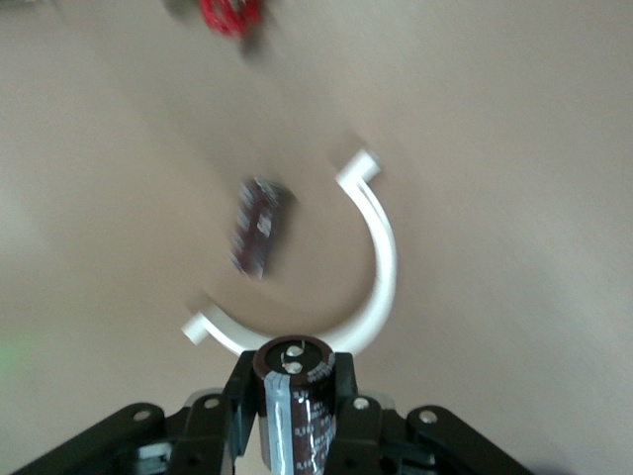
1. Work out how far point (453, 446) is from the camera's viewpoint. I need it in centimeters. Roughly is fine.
Approx. 10 cm
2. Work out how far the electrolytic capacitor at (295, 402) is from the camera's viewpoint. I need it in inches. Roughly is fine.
Approx. 5 in
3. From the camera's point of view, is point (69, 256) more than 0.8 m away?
Nope
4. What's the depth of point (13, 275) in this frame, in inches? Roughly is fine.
Approx. 14 in
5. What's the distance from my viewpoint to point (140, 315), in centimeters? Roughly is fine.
Approx. 34 cm
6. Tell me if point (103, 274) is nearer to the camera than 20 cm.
Nope
